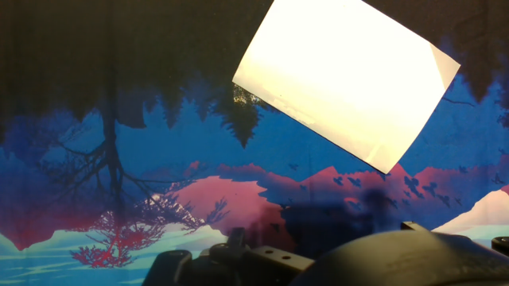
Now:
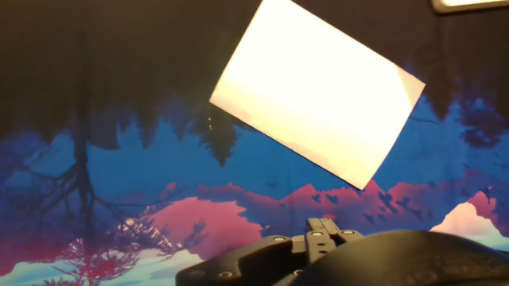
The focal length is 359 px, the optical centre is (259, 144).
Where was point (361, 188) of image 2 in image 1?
[386, 172]
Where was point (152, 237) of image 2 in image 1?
[176, 212]
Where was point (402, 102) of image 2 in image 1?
[434, 83]
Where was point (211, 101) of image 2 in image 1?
[233, 81]
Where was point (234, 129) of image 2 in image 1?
[256, 110]
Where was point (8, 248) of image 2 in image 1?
[46, 217]
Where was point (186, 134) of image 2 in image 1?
[209, 114]
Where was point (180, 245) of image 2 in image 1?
[202, 220]
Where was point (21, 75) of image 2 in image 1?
[53, 54]
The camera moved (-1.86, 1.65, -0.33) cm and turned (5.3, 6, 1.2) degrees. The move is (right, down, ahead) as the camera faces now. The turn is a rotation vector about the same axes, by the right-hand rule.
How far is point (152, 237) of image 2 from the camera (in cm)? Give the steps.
Match in image 1: (176, 212)
Lens distortion: small
Without the rotation = (176, 212) rotated by (-5.3, -6, -1.2) degrees = (135, 252)
Parallax in x = 135 - 152 = -17 px
Pixels from centre = 135 - 259 = -124 px
Depth = (focal length * move right - pixels from centre * move ahead) / parallax = (359 * (-1.86) - (-124) * (-0.33)) / (-17) = (-667.74 - 40.92) / (-17) = -708.66 / (-17) = 41.7 cm
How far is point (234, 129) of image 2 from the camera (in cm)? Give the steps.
Match in image 1: (256, 110)
Lens distortion: small
Without the rotation = (256, 110) rotated by (-5.3, -6, -1.2) degrees = (218, 144)
Parallax in x = 218 - 234 = -16 px
Pixels from centre = 218 - 259 = -41 px
Depth = (focal length * move right - pixels from centre * move ahead) / parallax = (359 * (-1.86) - (-41) * (-0.33)) / (-16) = (-667.74 - 13.53) / (-16) = -681.27 / (-16) = 42.6 cm
